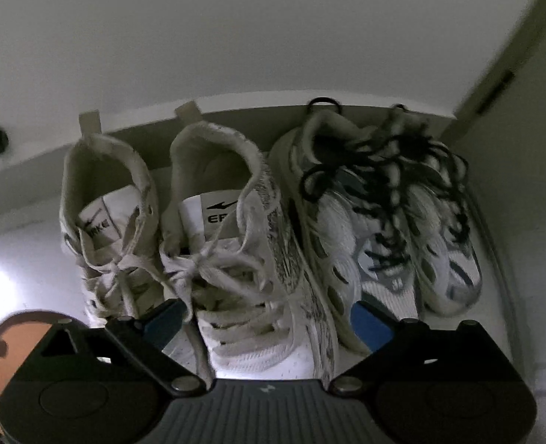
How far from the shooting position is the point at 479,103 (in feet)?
1.058

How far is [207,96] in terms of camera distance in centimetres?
24.8

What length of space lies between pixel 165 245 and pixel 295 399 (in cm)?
15.3

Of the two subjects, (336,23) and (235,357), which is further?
(336,23)

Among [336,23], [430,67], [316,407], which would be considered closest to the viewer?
[316,407]

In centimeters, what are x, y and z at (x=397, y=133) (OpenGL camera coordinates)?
(12.2, 8.9, -24.5)

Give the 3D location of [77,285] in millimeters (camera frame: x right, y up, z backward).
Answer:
(-196, -59, -224)

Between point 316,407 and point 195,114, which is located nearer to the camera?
point 316,407

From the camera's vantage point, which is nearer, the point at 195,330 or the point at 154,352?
the point at 154,352

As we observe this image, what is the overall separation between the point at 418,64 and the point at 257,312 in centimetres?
32.4

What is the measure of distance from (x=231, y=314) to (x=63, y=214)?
0.516 feet

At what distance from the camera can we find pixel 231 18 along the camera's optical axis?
0.604ft

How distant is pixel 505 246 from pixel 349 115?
1.104ft

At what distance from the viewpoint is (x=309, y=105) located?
0.281 m

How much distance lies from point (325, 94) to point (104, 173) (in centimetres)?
24.3

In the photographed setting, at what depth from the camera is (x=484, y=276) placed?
0.316 meters

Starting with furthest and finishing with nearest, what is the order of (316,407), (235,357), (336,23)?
(336,23) > (235,357) > (316,407)

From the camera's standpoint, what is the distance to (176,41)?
0.617ft

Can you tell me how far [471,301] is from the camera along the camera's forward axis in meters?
0.215

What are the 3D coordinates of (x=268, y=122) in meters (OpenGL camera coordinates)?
(-0.005, 0.109, -0.291)

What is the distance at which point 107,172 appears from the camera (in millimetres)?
236

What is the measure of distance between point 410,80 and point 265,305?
0.313 m

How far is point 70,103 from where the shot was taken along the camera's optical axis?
0.194 meters
